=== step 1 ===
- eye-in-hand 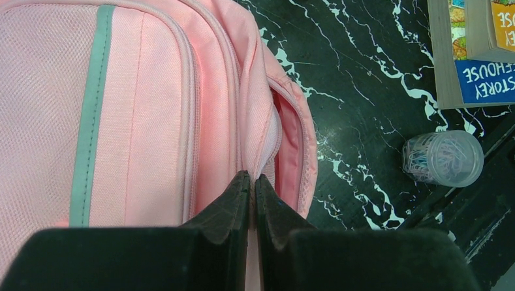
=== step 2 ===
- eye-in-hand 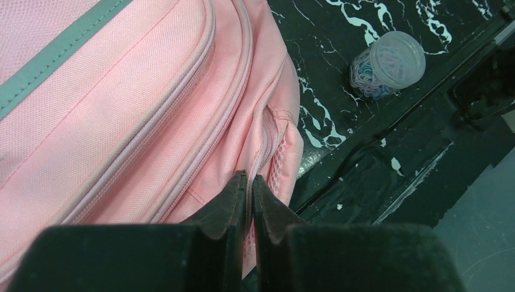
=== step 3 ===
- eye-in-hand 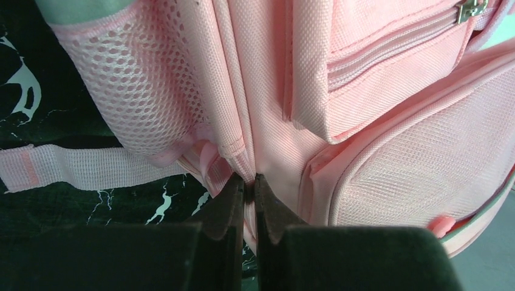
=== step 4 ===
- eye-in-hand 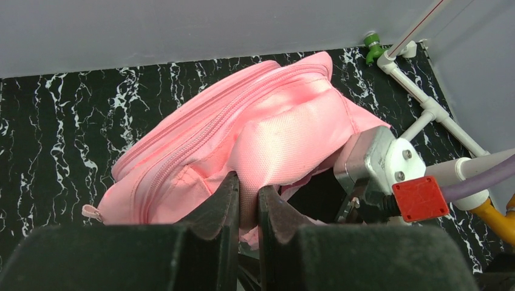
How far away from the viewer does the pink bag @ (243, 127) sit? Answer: Around 14.9 cm
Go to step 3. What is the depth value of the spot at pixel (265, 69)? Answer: Around 8.9 cm
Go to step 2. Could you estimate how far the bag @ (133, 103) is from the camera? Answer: Around 14.2 cm
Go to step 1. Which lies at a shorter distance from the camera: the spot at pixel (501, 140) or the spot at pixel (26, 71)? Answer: The spot at pixel (26, 71)
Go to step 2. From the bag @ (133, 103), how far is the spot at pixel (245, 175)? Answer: Around 7.2 cm
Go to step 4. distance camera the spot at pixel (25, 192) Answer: Around 51.9 cm
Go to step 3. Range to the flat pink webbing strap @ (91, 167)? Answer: Around 15.6 cm
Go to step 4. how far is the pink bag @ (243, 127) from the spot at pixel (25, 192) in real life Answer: Around 59.3 cm
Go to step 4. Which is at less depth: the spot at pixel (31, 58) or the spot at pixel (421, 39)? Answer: The spot at pixel (31, 58)
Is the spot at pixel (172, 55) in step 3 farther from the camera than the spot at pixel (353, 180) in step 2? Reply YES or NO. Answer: NO
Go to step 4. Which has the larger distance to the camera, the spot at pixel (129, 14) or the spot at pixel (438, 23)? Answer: The spot at pixel (438, 23)
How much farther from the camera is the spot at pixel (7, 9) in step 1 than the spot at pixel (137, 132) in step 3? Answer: 7.3 cm
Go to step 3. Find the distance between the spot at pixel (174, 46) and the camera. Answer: Around 9.5 cm
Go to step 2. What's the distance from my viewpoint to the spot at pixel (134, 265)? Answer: Around 3.1 cm
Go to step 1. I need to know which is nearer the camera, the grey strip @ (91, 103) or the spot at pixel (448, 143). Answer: The grey strip @ (91, 103)
